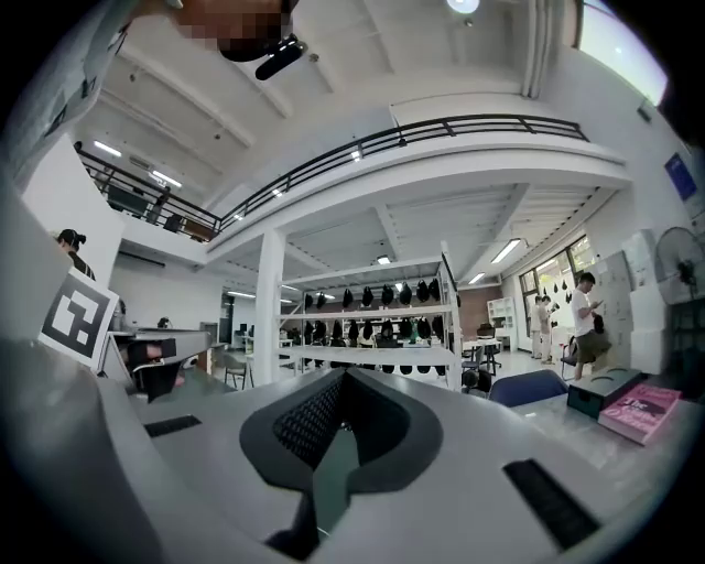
1. Please compute the straight-line distance between the point at (x=388, y=184) and the point at (x=412, y=181). (Unit: m) Tell me briefly.
Best guess: 0.25 m.
2. Looking at this photo, is the point at (x=387, y=284) or the point at (x=354, y=206) farther from where the picture was taken? Tell me briefly.
My answer is the point at (x=387, y=284).
3. How far does the camera sit from the point at (x=445, y=334)? (Unit: m) Tell me briefly.
Around 1.64 m.
4. How much distance separates the camera from the point at (x=388, y=184)? (Unit: m) Tell me briefly.
The camera is 1.55 m from the point at (x=388, y=184).
5. The point at (x=412, y=181) is less than 1 m from camera, true?
no
6. the camera and the point at (x=370, y=141) less than 5 m apart?
yes
7. The point at (x=445, y=334) and the point at (x=440, y=152): distance? (Unit: m) Tell me briefly.
The distance is about 1.94 m.
